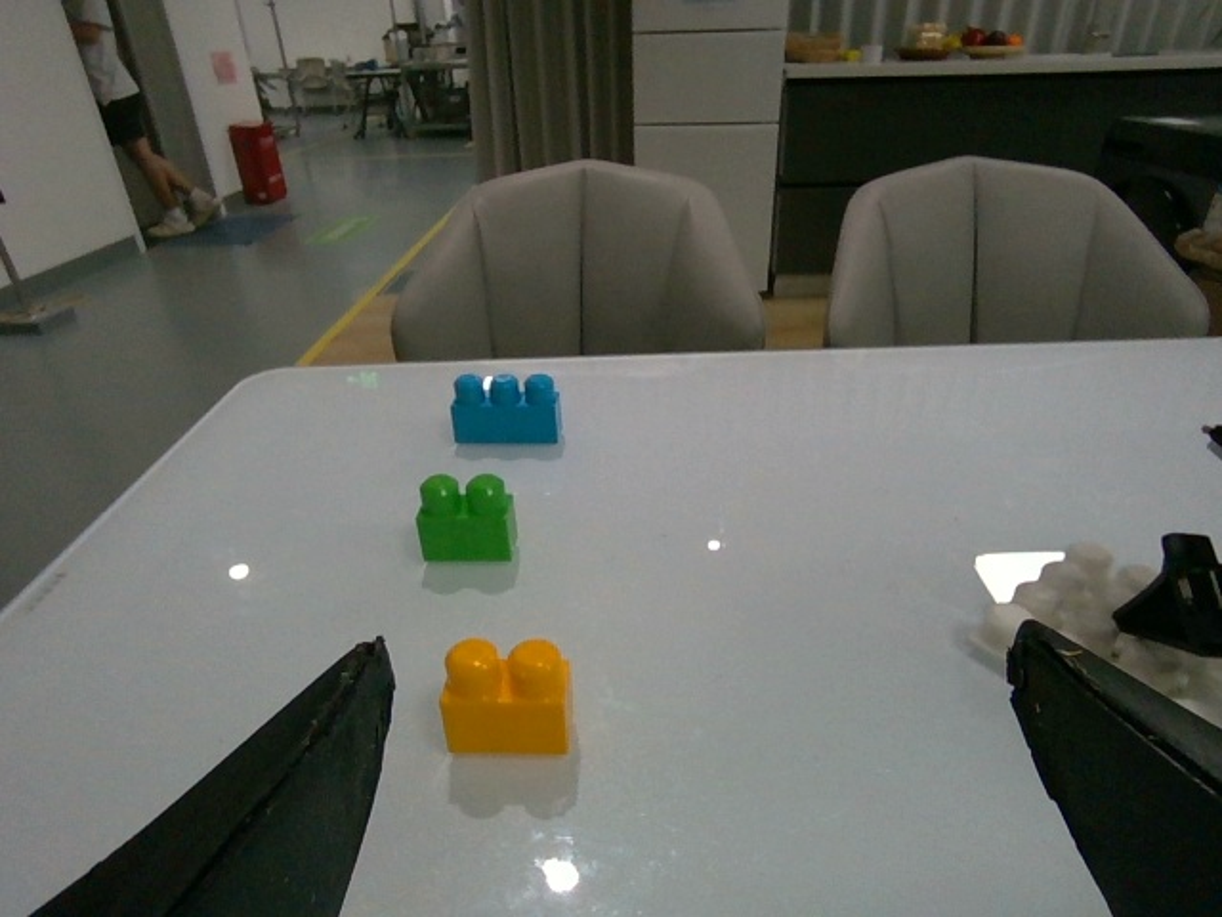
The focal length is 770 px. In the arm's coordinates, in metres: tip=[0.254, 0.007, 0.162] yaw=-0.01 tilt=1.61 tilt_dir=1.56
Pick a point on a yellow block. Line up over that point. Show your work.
Yellow block: pixel (506, 696)
Where the gripper would land: below the picture
Offset right in the picture: about -0.056 m
Offset up in the picture: about 0.210 m
Picture right, in the arm's axes = (cos(yaw), sin(yaw)) = (cos(-0.01), sin(-0.01)) = (1.000, -0.010)
Picture up, in the arm's axes = (-sin(yaw), cos(yaw)) = (0.010, 1.000)
Move = offset right * picture right + offset up * picture up = -0.056 * (1.000, -0.010) + 0.210 * (0.010, 1.000) = (-0.054, 0.211) m
Target = tip + move = (0.254, 0.007) + (-0.054, 0.211) = (0.200, 0.218) m
Length of the move = sqrt((-0.054)^2 + 0.211^2) = 0.218 m
Lined up already (within 0.02 m)? 0.218 >= 0.02, so no
